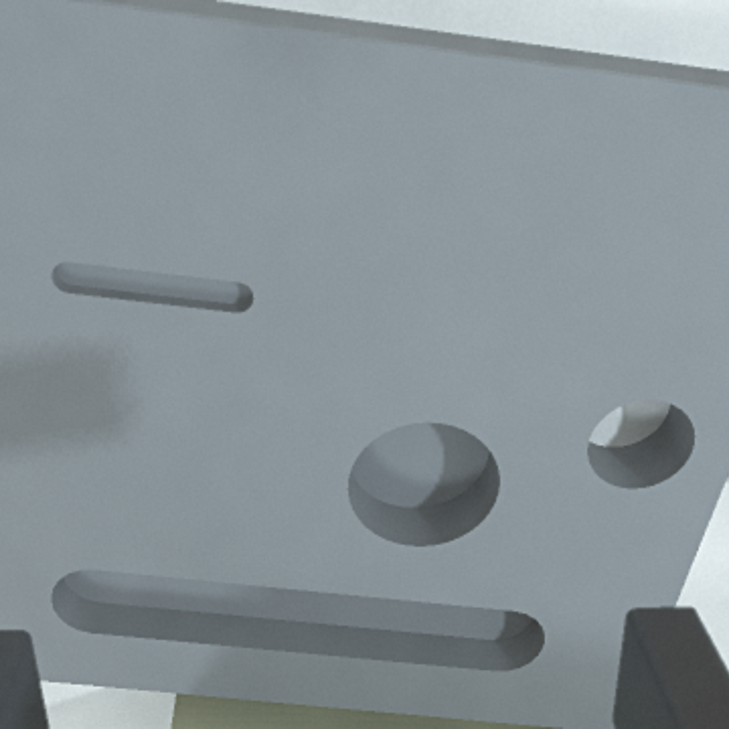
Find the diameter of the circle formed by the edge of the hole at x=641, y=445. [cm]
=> 2.1
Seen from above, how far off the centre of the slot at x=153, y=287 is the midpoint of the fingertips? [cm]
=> 3.2
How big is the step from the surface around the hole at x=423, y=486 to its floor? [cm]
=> 1.3
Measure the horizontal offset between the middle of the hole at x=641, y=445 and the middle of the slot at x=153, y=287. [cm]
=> 10.1
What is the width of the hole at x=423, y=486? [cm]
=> 3.1
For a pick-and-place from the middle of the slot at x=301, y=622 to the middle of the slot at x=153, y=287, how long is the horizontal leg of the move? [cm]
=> 8.6
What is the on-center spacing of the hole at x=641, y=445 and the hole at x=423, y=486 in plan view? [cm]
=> 4.4
